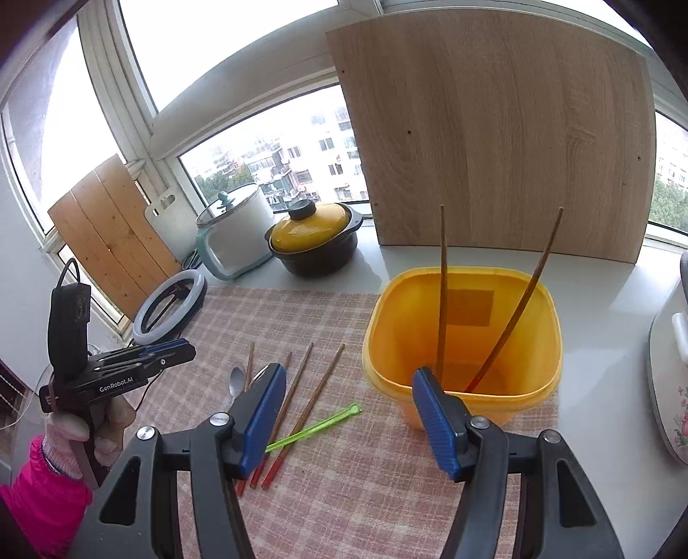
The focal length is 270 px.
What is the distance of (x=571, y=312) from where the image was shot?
28.0 centimetres

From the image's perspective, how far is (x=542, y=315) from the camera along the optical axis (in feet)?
0.550

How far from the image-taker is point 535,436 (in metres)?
0.199

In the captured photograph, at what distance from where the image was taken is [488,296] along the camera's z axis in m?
0.214

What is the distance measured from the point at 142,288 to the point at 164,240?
15.9cm

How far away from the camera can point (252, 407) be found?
0.262ft

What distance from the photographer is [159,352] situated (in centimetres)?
20.6

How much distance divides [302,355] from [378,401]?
13.3 cm

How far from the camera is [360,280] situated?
0.448 meters

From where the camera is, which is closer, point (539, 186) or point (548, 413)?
point (548, 413)

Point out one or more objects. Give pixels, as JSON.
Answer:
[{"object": "yellow bin", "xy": [532, 387]}]

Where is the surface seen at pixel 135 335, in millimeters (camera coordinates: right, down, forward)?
(-515, 89, 488)

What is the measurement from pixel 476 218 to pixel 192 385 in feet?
1.846

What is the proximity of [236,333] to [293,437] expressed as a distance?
23.4cm

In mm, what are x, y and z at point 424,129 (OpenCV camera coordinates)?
(116, -254, 325)

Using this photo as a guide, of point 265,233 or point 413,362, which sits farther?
point 265,233

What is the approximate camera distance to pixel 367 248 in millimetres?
505
